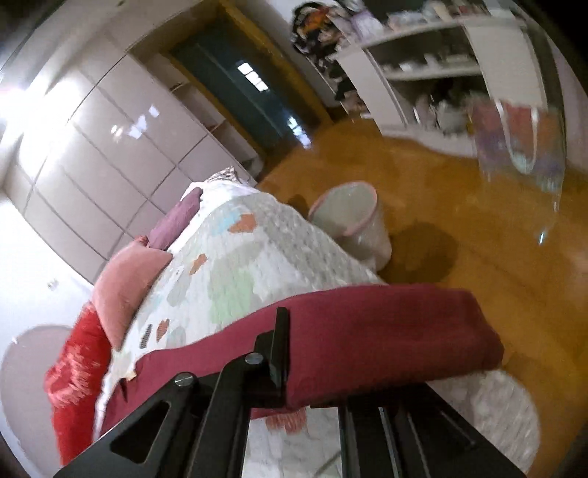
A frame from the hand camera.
(1) Depth ordering question: the doorway at (253, 98) in front of the quilt at (264, 258) relative to the camera? True or false?
Solution: False
(2) checking depth order, the point at (324, 149) or the point at (269, 388) nearer the camera?
Solution: point at (269, 388)
(3) camera distance: the point at (299, 118) less than the point at (207, 96)? True or false?
Solution: False
(4) checking depth order, the point at (163, 279) or the point at (245, 71) nearer the camera?
Solution: point at (163, 279)
(5) Need depth of the point at (448, 102) from the camera. I need it in meters. Number only.
Solution: 0.7
